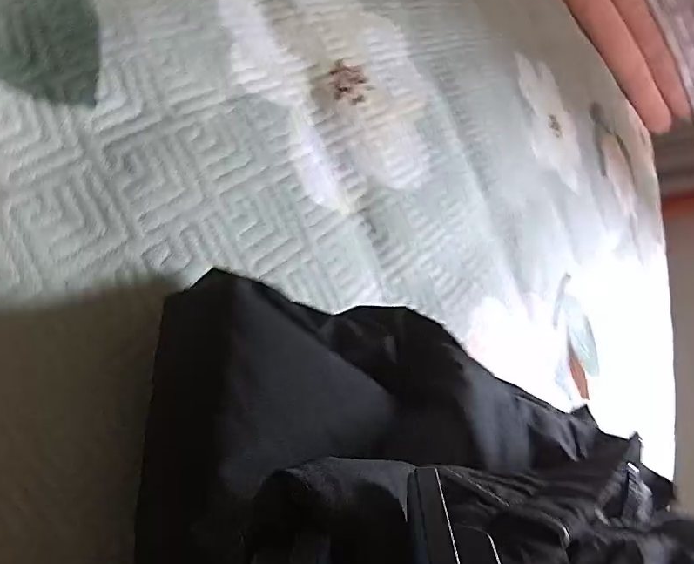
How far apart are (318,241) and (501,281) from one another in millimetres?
183

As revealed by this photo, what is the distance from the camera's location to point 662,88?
1.037 m

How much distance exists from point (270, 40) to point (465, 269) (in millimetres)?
197

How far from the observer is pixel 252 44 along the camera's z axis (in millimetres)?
266

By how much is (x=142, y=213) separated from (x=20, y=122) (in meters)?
0.065

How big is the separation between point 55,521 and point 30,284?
0.281 feet

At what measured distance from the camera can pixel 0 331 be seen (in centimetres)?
16.0

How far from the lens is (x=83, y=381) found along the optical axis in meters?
0.179

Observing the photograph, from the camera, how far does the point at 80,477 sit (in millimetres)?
170

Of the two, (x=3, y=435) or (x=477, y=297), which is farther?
(x=477, y=297)

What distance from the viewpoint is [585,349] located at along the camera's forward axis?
502mm

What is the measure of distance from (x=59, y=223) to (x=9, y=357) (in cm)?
5.3

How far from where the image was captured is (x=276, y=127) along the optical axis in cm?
26.8

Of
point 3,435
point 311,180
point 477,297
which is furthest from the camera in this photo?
point 477,297

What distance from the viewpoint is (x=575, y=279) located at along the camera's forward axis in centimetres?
51.7

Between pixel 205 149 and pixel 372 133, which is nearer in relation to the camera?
pixel 205 149

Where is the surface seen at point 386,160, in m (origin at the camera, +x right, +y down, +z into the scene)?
(0.023, -0.075, 0.325)

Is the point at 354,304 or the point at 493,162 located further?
the point at 493,162

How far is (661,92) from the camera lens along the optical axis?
3.443 ft

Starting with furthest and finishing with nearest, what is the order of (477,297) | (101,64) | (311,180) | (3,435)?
(477,297)
(311,180)
(101,64)
(3,435)

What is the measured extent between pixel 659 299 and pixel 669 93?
573mm

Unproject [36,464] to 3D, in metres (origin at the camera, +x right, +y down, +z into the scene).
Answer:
(-0.112, 0.061, 0.159)

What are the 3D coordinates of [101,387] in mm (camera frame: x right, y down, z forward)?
(-92, 37, 183)
